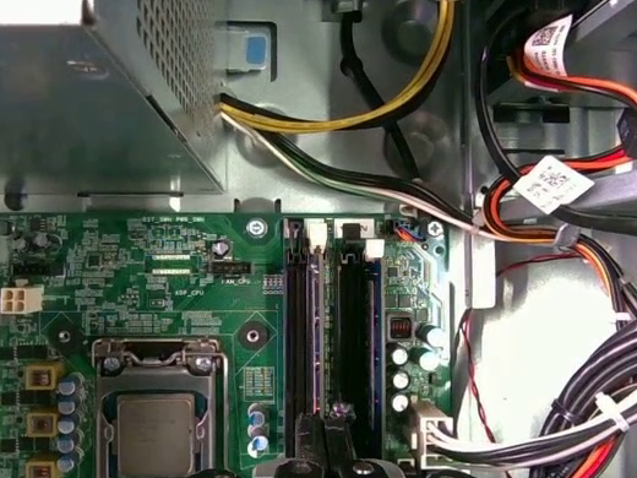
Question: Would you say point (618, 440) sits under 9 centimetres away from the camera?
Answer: no

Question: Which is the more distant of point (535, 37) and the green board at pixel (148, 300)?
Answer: the green board at pixel (148, 300)

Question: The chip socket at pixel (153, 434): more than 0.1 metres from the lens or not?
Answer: yes

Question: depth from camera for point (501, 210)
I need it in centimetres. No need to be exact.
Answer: 18 centimetres

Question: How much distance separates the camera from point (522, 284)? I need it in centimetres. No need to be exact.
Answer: 22 centimetres

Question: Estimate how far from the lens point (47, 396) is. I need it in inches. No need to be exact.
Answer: 7 inches

